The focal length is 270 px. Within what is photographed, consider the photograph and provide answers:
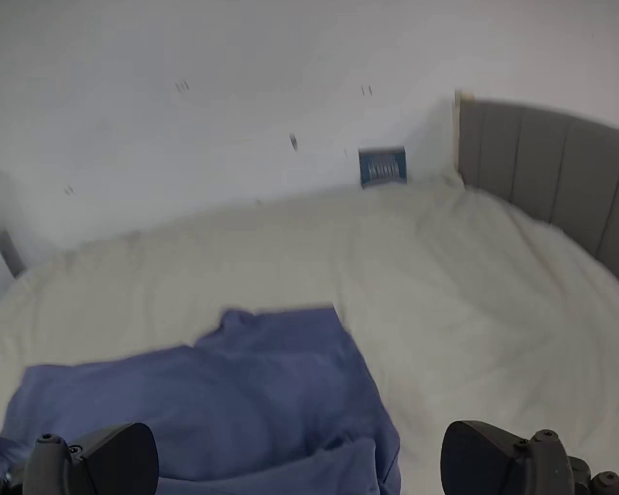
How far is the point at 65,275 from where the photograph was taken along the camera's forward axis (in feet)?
2.292

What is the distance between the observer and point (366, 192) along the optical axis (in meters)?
0.859

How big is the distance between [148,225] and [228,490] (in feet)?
3.441

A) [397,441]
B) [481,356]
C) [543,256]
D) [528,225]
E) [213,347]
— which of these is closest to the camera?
[397,441]

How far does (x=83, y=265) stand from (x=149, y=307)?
53.1cm

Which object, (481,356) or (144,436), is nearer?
(144,436)

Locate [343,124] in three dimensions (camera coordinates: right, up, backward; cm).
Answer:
(11.6, 43.2, -90.7)

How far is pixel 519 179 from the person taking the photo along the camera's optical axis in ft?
1.854

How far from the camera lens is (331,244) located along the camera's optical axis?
0.574 metres

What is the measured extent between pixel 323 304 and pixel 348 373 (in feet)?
0.458

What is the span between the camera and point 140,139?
845mm

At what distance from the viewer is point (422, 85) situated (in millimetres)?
845

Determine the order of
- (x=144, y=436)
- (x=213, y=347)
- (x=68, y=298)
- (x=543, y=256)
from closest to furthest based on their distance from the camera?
(x=144, y=436)
(x=213, y=347)
(x=543, y=256)
(x=68, y=298)

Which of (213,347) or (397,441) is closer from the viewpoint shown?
(397,441)

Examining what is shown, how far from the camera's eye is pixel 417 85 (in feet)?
2.770

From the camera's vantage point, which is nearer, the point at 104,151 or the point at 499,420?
the point at 499,420

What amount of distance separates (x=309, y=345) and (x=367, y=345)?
0.249ft

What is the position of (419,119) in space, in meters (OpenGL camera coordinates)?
(0.398, 0.482, -0.904)

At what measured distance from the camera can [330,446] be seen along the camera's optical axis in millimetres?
212

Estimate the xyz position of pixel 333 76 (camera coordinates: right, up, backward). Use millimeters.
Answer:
(82, 583, -826)

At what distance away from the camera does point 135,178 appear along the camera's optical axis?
0.907 metres

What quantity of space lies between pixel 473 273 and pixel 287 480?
1.382ft

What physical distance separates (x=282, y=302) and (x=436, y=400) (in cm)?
27.1
